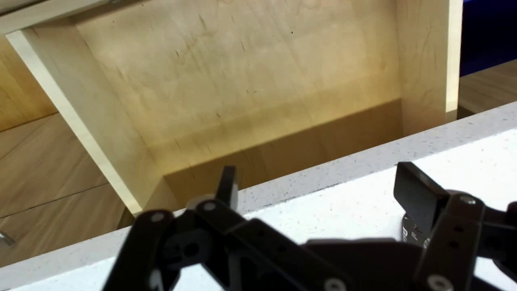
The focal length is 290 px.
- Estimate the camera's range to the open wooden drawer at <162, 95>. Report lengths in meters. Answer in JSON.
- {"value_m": 0.356}
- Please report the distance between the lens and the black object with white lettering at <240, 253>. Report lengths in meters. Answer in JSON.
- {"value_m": 0.090}
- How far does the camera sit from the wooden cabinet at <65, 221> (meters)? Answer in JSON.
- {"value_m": 0.397}
